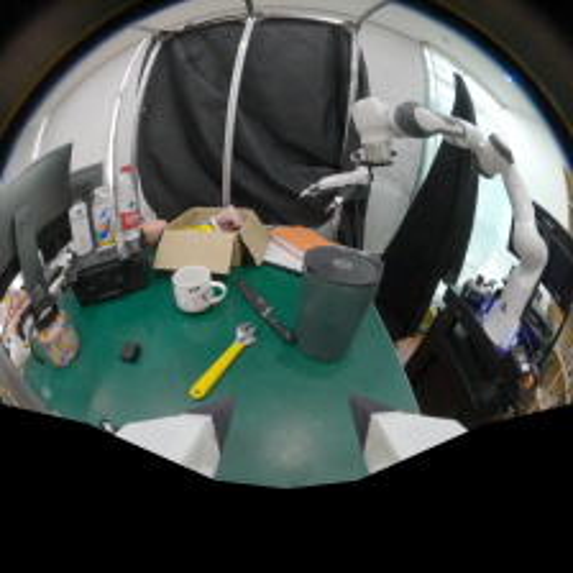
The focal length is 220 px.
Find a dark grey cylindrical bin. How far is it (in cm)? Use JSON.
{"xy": [338, 303], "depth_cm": 33.1}
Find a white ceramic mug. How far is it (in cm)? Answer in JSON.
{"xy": [195, 290], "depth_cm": 44.2}
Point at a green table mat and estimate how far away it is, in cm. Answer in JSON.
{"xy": [154, 384], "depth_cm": 31.9}
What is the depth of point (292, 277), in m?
0.667
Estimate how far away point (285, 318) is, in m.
0.508
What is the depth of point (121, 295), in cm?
50.0
